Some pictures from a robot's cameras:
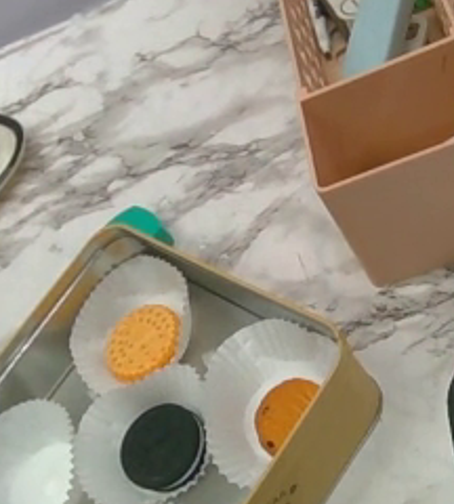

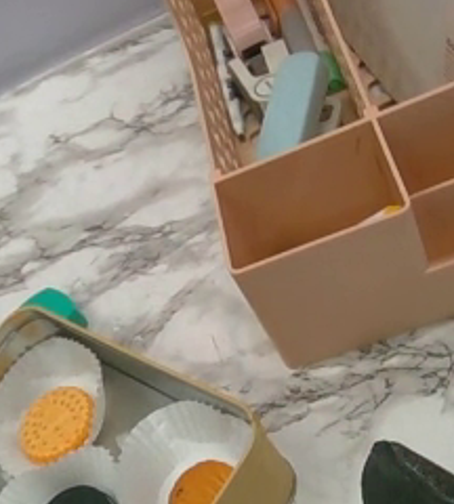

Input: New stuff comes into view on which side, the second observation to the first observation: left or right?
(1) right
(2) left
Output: (2) left
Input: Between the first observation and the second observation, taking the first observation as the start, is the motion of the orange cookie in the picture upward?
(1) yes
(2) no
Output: (2) no
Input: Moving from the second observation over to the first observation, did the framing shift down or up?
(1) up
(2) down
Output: (2) down
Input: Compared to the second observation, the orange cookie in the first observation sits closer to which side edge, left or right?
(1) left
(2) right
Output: (2) right
